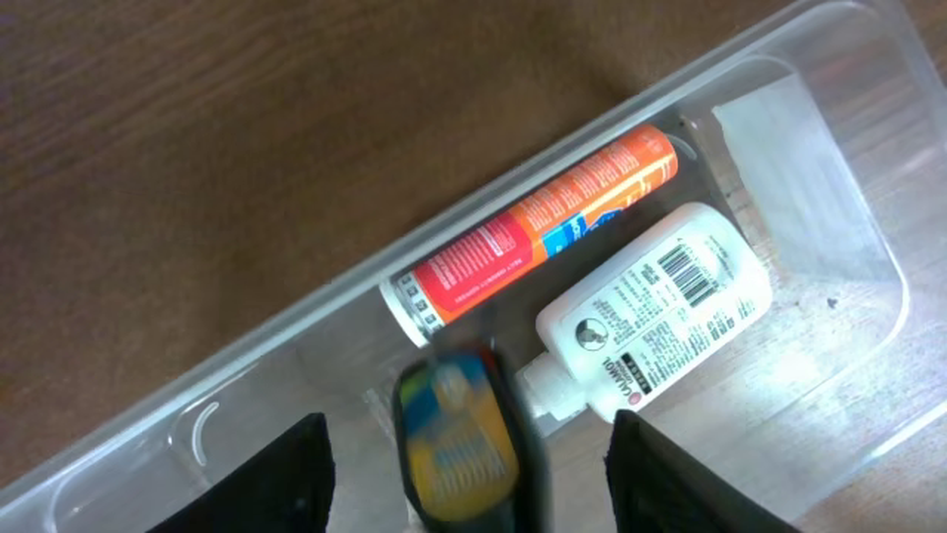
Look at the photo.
Prompt: If a wipe transition reveals the image starting from the right edge, is the gripper revealed before or after the white bottle at [659, 311]?
Response: after

Prompt: If the picture were flipped upside down, would the orange tube at [540, 224] be below the white bottle at [659, 311]?
Response: yes

Prompt: Of left or right, which half of the picture contains the white bottle at [659, 311]?
Response: right

Prompt: Scanning this photo from bottom to top, which of the white bottle at [659, 311] or the orange tube at [540, 224] do you reach last?
Response: the orange tube

